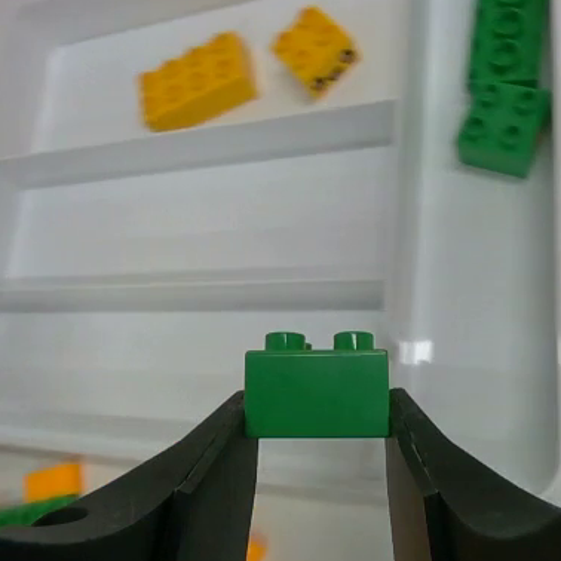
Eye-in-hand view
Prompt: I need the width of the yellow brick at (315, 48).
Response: approx. 0.034 m

